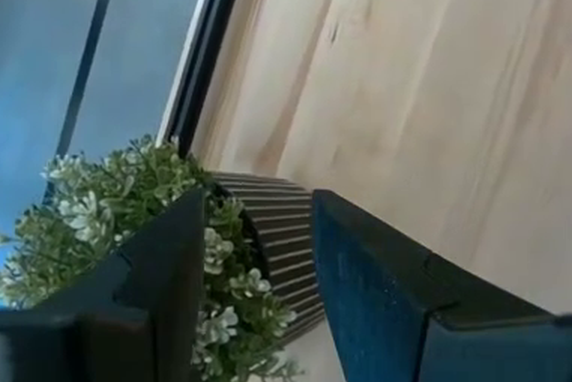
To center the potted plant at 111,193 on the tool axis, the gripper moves 0.06m to the left and 0.06m down.
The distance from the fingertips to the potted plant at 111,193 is 0.14m.
